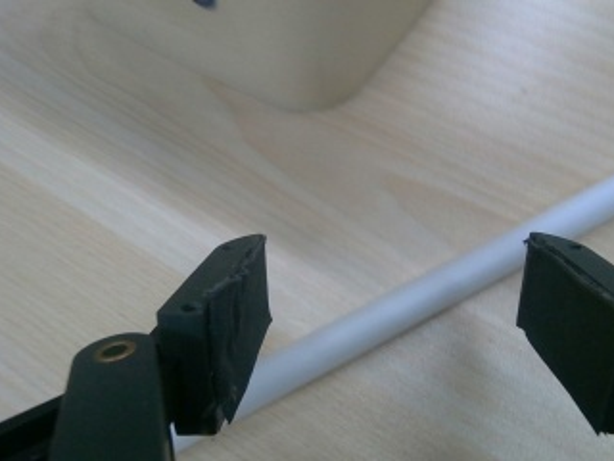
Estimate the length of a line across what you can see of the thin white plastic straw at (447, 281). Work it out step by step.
Actual size ≈ 1.2 cm
Edges: (440, 268), (458, 302)
Apparent size = √((458 − 440)² + (302 − 268)²) = 38 px
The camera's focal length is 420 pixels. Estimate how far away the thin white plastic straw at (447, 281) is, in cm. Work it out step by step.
Depth = focal length × actual size ÷ apparent size = 420 × 1.2 ÷ 38 = 13.3 cm
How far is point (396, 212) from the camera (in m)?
0.146
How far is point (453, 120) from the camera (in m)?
0.163
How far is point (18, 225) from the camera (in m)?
0.142
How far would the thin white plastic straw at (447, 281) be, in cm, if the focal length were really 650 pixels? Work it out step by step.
Depth = focal length × actual size ÷ apparent size = 650 × 1.2 ÷ 38 = 20.5 cm
